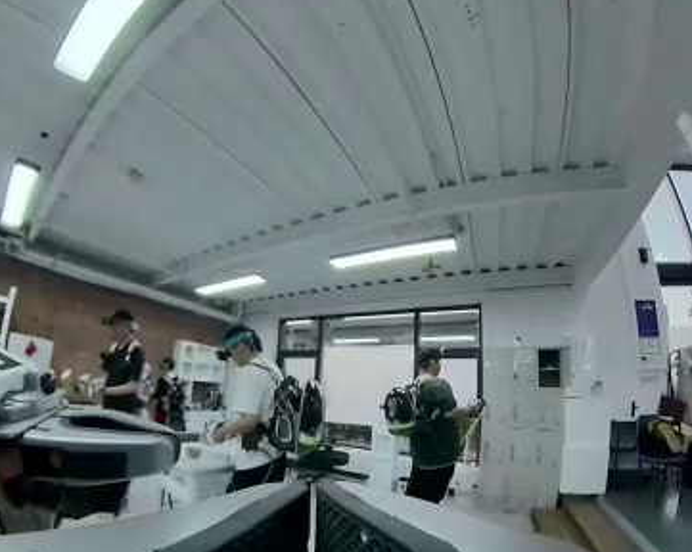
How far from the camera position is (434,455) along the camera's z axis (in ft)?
6.58

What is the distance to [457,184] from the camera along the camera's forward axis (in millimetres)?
2417

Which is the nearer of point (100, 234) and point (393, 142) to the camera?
point (393, 142)

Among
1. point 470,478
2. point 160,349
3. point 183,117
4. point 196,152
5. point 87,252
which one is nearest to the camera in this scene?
point 183,117

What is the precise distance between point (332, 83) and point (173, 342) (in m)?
4.71

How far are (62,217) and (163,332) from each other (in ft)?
8.37

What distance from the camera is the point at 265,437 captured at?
4.361 ft

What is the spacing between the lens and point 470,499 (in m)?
2.75

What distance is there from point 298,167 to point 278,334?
3.56m

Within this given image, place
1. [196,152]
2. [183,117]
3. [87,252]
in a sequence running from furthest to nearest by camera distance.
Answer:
[87,252] > [196,152] > [183,117]

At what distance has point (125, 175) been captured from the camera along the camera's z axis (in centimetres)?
221.0

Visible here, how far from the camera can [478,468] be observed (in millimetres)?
2914

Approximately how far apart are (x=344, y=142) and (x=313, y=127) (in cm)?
24.9

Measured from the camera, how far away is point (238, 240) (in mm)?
3442

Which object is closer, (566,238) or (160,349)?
(566,238)

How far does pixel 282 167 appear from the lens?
7.688 ft

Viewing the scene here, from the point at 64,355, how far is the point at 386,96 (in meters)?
4.82

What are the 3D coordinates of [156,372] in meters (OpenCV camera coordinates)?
(-3.200, 1.528, 4.064)

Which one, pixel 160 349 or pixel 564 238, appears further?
pixel 160 349

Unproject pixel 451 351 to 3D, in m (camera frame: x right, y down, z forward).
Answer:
(1.579, 1.069, 4.116)

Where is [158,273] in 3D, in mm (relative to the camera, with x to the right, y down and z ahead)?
(-3054, -160, 4227)

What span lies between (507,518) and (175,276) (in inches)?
208.39

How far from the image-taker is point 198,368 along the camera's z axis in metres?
4.61
